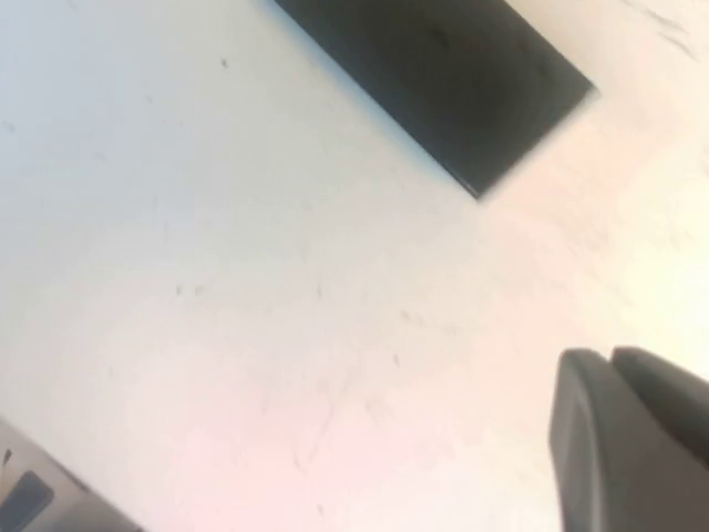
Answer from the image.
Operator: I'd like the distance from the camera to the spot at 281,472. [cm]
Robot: 36.6 centimetres.
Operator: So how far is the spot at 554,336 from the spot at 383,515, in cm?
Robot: 13.0 centimetres.
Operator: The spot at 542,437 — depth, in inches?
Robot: 13.3 inches.
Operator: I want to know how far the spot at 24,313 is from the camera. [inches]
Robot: 15.4 inches.
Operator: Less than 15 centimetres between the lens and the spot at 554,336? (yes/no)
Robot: No.
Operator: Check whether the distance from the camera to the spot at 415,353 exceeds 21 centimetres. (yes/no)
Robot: Yes.
